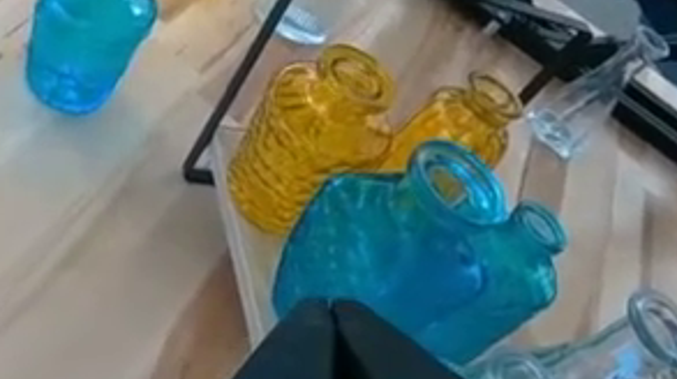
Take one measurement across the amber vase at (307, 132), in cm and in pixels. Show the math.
Physical size: about 10.8 cm
Edge pixels: (229, 189), (387, 76)
Apparent size = sqrt((387 - 229)^2 + (189 - 76)^2) = 194 px
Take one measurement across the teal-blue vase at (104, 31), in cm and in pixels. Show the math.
Physical size: about 6.5 cm
Edge pixels: (33, 19), (144, 38)
Apparent size = sqrt((144 - 33)^2 + (38 - 19)^2) = 113 px
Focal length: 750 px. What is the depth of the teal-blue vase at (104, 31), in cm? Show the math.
Distance from the camera = focal length * physical size / apparent size = 750 * 6.5 / 113 = 43.1 cm
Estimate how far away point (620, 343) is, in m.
0.288
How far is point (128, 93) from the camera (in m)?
0.507
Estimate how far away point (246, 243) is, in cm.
41.4
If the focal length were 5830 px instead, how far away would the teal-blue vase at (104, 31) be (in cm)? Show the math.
Distance from the camera = focal length * physical size / apparent size = 5830 * 6.5 / 113 = 335.4 cm
